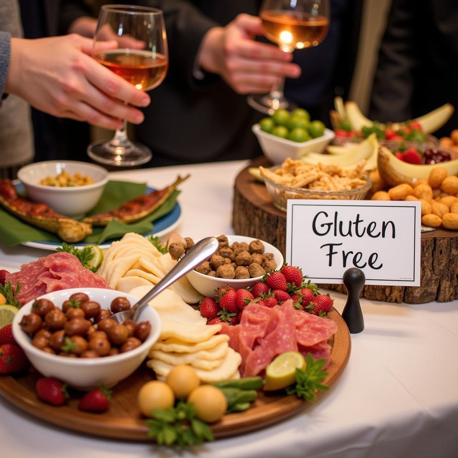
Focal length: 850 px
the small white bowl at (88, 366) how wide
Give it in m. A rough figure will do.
0.12 meters
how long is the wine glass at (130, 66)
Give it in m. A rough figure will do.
0.21 meters
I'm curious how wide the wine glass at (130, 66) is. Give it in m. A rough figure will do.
0.09 meters
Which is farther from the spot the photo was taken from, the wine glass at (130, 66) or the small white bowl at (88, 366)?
the wine glass
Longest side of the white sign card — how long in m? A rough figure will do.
0.16 meters
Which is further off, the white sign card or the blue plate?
the blue plate
